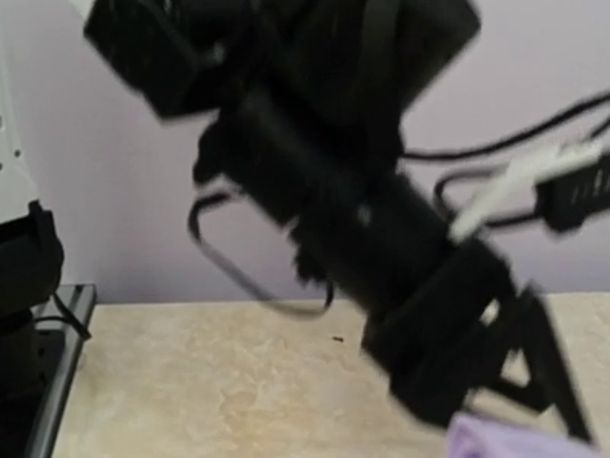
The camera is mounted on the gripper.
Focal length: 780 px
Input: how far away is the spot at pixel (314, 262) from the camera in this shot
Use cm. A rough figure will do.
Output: 34 centimetres.
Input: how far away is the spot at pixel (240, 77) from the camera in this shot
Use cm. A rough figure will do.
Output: 34 centimetres.
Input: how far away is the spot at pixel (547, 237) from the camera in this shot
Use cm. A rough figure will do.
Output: 84 centimetres.
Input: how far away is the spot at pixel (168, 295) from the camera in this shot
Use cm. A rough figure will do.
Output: 81 centimetres.
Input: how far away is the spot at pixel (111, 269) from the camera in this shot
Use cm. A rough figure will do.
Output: 80 centimetres.
